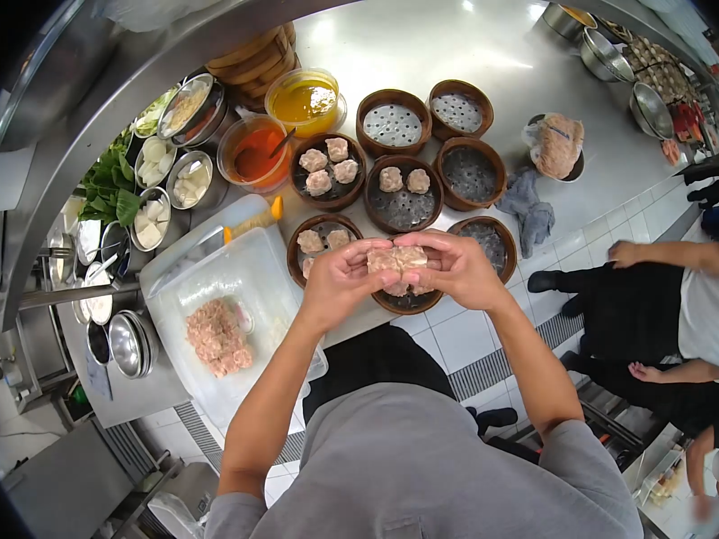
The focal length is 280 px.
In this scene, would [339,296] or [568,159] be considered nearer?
[339,296]

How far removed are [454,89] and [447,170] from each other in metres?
0.208

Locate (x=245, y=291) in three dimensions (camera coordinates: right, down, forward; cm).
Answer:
(-22.6, 4.0, 51.5)

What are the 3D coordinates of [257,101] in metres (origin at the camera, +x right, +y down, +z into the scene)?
(-0.228, -0.373, 0.501)

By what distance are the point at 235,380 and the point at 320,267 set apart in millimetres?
353

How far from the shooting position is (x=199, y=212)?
21.55 inches

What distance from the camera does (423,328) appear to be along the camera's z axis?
1.351 metres

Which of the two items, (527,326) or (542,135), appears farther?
(542,135)

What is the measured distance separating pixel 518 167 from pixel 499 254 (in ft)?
0.825

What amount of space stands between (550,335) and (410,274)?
1526 millimetres

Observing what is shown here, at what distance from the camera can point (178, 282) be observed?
0.509 meters

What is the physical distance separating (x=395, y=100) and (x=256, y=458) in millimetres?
665

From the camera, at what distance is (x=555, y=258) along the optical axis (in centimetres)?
132.4

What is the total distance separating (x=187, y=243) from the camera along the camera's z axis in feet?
1.695

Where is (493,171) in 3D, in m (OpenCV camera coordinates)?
(0.275, -0.209, 0.503)

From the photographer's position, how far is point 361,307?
1.811 feet

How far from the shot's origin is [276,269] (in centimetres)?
50.7

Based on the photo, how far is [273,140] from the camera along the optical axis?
50.3 cm

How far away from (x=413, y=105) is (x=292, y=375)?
523 mm

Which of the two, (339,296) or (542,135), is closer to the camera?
(339,296)

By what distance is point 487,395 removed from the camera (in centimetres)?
133.4
